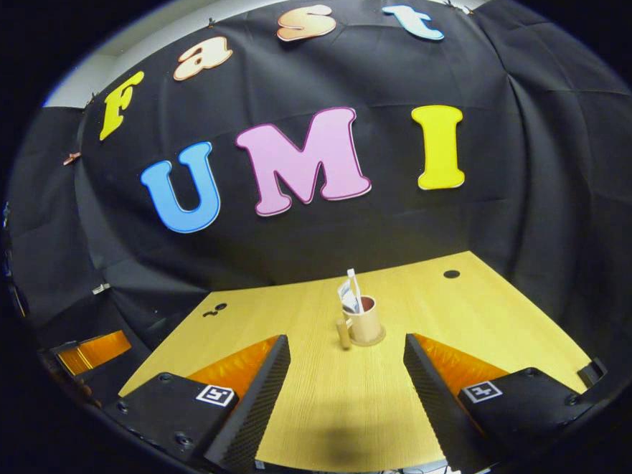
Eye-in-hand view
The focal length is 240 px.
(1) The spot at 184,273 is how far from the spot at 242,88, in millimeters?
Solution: 819 mm
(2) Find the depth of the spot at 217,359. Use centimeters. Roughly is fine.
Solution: 48 cm
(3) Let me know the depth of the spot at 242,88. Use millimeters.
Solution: 530 mm
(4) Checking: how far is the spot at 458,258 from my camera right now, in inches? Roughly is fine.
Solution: 28 in
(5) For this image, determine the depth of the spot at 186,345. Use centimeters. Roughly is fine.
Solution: 56 cm
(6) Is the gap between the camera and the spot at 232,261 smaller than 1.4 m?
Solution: yes
